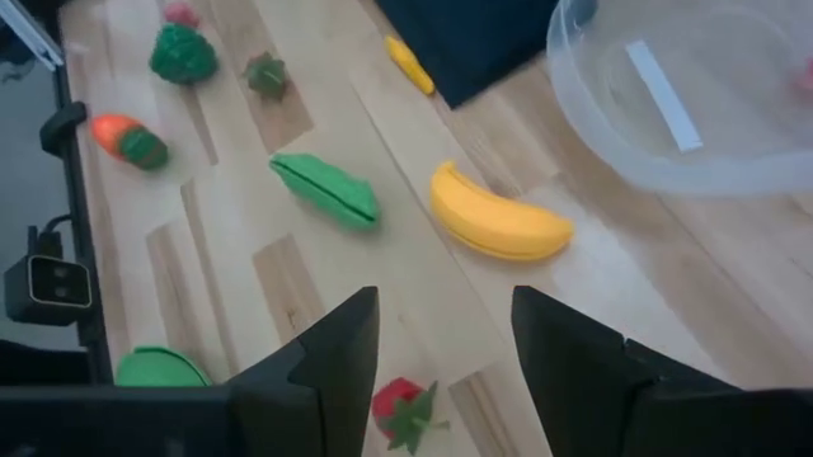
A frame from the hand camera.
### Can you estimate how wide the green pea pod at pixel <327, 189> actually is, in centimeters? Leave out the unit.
3.2

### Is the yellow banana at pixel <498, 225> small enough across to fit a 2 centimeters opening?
no

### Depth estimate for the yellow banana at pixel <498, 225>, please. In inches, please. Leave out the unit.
9.4

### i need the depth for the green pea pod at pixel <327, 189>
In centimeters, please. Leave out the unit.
28.5

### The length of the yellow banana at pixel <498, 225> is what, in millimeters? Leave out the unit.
86

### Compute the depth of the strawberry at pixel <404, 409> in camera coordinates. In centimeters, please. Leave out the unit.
22.5

